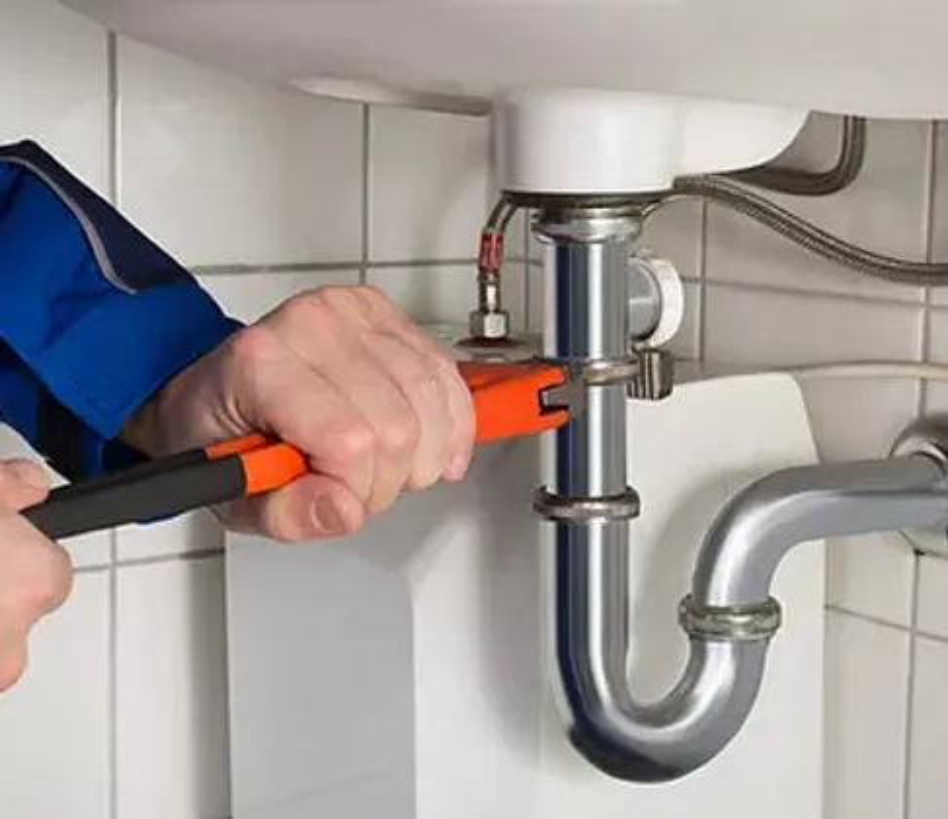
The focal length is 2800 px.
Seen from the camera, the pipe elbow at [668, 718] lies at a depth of 1.173 m.
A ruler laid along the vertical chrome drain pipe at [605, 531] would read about 0.237 m.
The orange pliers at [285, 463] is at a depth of 0.981 m.
